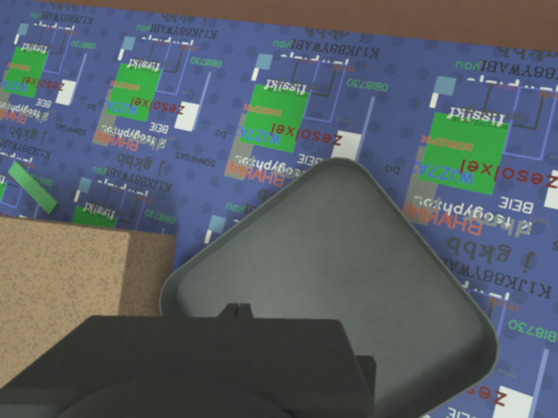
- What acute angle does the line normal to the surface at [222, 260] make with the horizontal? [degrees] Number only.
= 90
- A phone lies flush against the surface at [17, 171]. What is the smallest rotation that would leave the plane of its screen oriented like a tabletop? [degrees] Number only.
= 0
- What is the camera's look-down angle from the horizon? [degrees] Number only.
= 74
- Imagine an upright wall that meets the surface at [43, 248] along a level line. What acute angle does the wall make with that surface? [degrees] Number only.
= 90
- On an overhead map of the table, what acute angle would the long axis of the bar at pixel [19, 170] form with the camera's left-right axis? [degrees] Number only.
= 38
